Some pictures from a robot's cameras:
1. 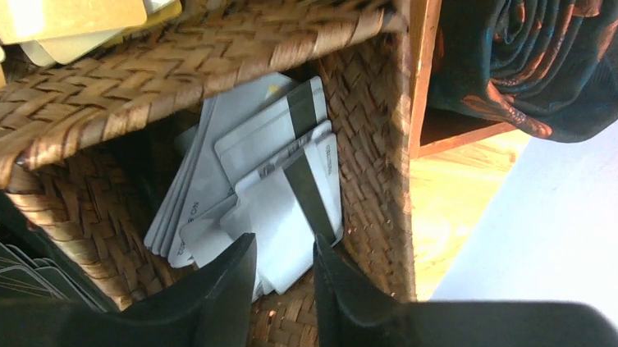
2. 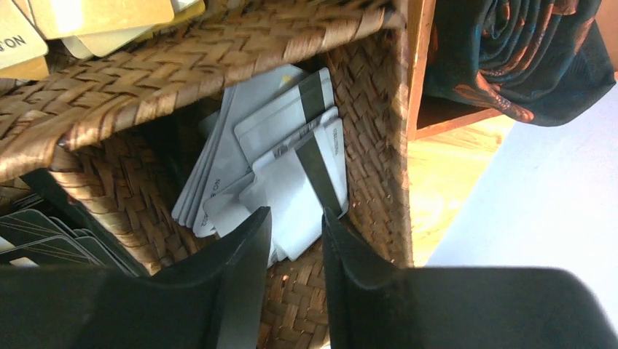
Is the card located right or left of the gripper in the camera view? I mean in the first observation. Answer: Left.
